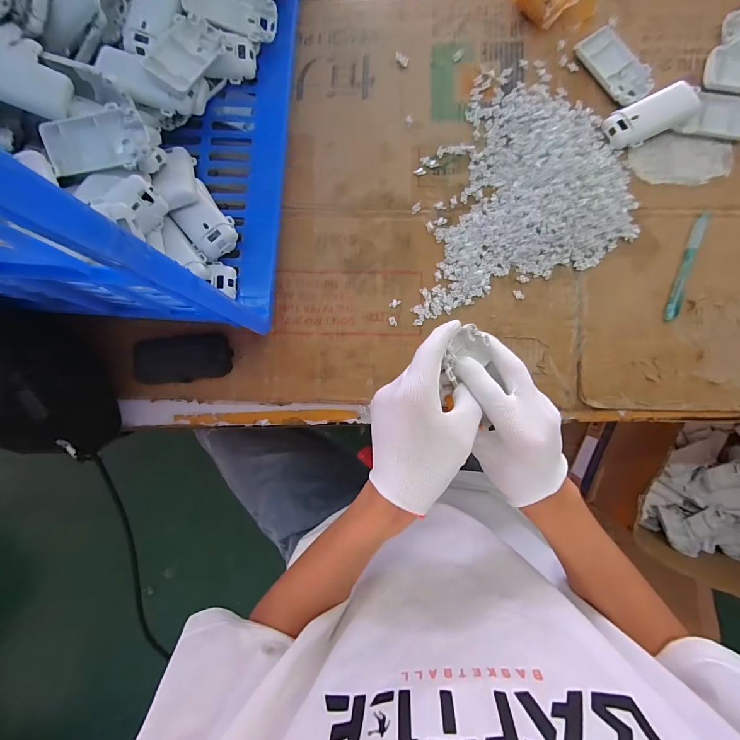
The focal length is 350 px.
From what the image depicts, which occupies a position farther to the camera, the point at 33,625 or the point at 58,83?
the point at 33,625

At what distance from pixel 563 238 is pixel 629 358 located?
15.6cm

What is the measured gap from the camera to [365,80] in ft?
1.430

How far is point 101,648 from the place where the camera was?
1271 mm

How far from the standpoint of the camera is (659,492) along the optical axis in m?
0.661

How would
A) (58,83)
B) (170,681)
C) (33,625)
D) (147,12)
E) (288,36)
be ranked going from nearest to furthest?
(170,681), (58,83), (147,12), (288,36), (33,625)

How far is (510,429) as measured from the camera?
10.65 inches

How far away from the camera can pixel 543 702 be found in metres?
0.209

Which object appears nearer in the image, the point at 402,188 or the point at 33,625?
the point at 402,188

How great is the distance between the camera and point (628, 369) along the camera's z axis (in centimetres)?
40.1

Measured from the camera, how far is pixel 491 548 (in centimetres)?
35.6

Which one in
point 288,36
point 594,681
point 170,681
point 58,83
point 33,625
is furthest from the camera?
point 33,625

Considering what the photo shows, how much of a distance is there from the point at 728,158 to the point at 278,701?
27.11 inches

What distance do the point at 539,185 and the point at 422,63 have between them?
21.3 cm

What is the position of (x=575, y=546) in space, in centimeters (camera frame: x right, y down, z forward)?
(17.6, 15.1, 30.2)

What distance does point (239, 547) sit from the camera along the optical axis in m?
0.961

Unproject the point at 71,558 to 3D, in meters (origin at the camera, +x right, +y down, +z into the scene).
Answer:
(-1.149, 0.724, 1.357)

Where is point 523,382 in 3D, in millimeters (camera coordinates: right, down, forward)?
(125, 11, 287)

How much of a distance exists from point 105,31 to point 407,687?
0.655 metres

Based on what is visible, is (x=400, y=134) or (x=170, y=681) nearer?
(x=170, y=681)

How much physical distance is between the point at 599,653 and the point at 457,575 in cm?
11.4

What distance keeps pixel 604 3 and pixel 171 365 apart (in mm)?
677

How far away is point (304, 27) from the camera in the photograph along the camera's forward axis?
1.465 feet
